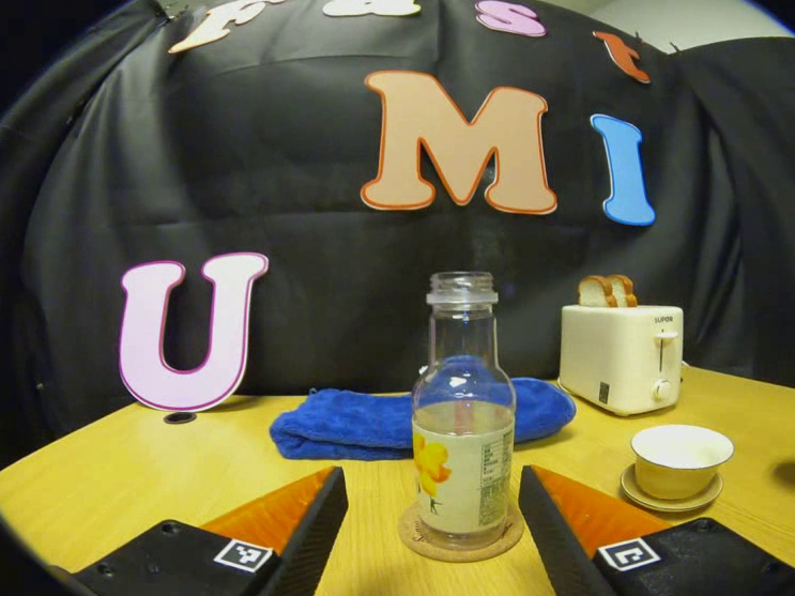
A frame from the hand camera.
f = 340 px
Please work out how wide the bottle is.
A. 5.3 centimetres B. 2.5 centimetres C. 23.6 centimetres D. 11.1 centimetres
A. 5.3 centimetres
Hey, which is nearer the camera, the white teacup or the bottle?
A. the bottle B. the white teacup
A. the bottle
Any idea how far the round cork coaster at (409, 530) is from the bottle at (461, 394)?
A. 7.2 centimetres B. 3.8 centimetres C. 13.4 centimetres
C. 13.4 centimetres
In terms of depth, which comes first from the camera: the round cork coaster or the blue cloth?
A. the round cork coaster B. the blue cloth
A. the round cork coaster
